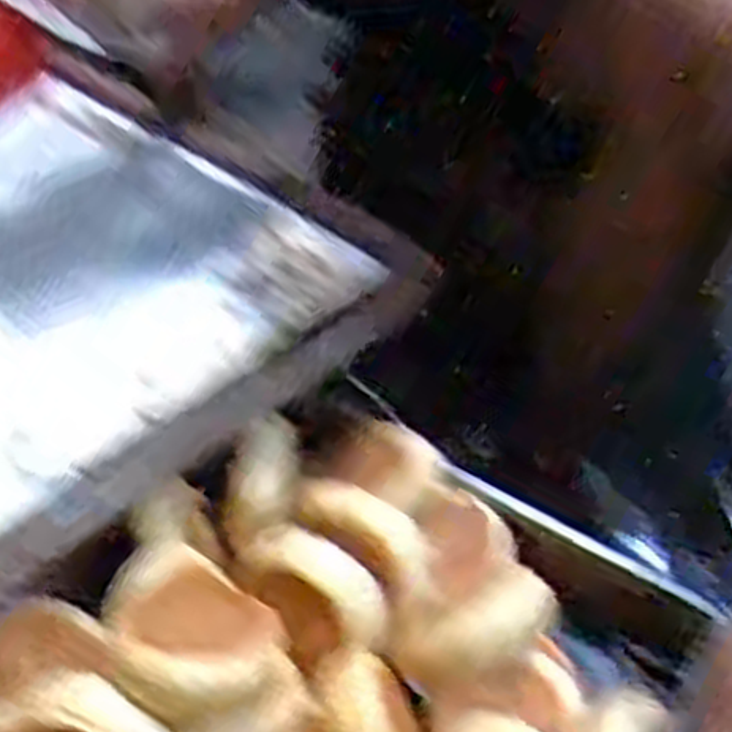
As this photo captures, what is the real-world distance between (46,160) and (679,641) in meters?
0.595

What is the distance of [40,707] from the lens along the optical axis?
0.587 meters

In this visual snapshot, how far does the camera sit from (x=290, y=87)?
0.935 metres

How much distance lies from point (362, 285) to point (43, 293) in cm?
21.4

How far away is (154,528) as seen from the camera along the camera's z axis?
743mm

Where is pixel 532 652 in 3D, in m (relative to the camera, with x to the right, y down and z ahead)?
(0.097, 0.167, 0.722)

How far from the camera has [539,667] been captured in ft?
2.371

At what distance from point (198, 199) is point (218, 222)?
2.4 cm

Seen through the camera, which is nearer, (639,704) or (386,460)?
(639,704)

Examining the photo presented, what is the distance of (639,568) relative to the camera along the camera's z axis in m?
0.794

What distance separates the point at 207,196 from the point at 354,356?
0.176 m

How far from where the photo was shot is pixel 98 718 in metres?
0.589

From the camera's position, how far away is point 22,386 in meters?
0.775

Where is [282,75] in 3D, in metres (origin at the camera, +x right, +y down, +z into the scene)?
(-0.062, -0.209, 0.936)

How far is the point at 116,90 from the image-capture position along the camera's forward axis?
104.0cm

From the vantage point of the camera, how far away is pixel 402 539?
0.749 m

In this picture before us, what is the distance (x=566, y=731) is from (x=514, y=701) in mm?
36

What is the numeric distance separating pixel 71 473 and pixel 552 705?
0.308m

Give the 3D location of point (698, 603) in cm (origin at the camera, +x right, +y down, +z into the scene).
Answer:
(20.9, 15.0, 78.9)
